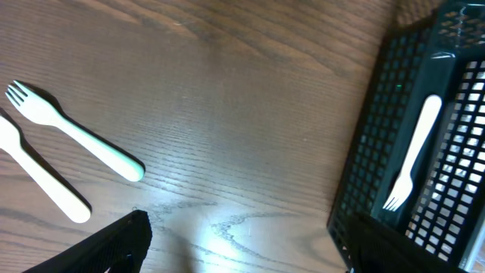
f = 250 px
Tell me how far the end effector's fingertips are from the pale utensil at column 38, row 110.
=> 269 millimetres.
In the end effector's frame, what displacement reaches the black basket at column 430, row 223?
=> Right by 220 millimetres, then down by 146 millimetres, then forward by 143 millimetres.
